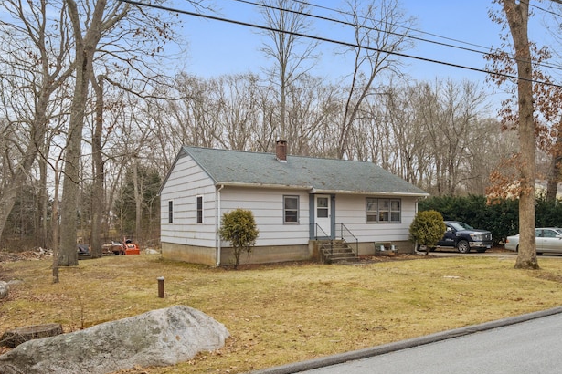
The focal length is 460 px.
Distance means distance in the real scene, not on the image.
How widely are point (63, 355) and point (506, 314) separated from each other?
290 inches

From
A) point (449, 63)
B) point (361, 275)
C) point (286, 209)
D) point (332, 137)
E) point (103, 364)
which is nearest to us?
point (103, 364)

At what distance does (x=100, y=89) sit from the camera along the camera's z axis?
2384cm

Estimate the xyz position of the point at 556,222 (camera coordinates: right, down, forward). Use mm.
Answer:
(14984, 1910, 25189)

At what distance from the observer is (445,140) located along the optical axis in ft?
130

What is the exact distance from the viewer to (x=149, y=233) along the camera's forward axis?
133 feet

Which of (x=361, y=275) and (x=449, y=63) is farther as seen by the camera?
(x=361, y=275)

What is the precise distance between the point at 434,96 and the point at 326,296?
3304 centimetres

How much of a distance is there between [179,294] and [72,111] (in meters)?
8.19

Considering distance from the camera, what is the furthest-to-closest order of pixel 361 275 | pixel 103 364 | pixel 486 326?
1. pixel 361 275
2. pixel 486 326
3. pixel 103 364

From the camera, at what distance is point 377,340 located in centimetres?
676

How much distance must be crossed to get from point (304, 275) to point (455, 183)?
28.9 m

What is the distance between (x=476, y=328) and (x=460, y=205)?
74.1 ft

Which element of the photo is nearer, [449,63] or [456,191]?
[449,63]

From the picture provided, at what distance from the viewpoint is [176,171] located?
20.8 m

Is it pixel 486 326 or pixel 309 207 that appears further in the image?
pixel 309 207

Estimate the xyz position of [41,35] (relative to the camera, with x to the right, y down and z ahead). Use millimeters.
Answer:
(-9281, -5897, 17953)

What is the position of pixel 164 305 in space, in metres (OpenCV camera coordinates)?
(-2.41, 2.44, 9.56)

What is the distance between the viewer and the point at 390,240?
21.9 meters

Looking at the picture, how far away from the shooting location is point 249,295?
1085 cm

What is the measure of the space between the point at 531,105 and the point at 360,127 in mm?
26517

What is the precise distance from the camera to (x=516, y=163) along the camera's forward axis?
15961 millimetres

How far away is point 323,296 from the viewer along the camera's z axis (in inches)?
414
